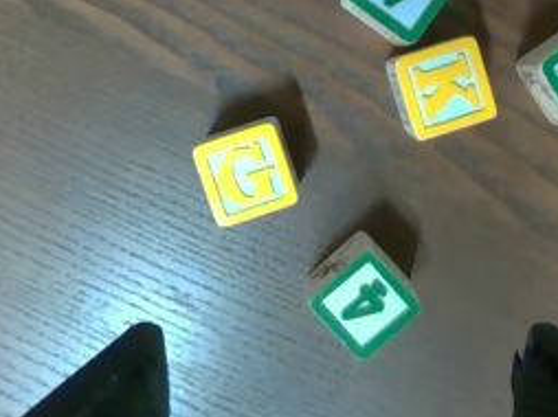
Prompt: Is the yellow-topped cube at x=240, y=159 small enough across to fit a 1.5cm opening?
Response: no

